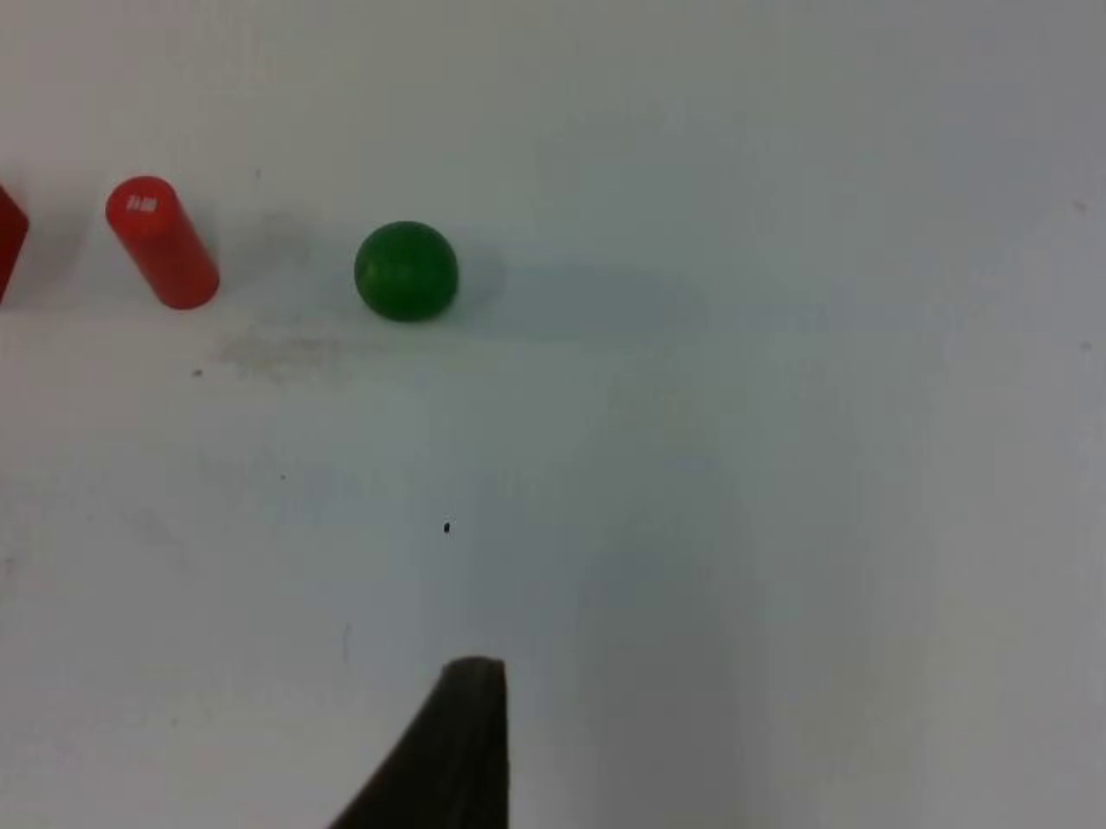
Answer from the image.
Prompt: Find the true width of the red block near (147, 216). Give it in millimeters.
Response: About 26 millimeters.

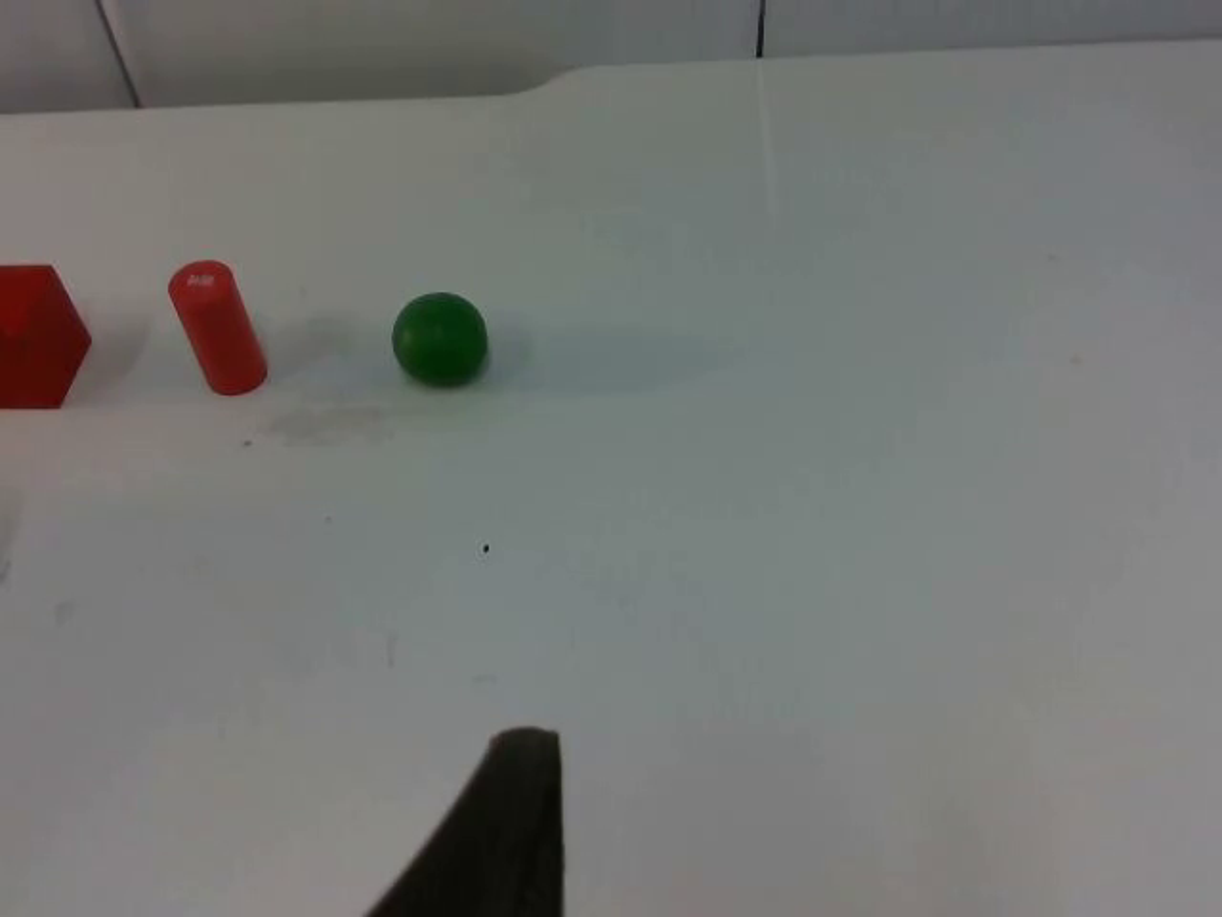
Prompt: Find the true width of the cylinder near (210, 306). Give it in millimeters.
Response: About 28 millimeters.

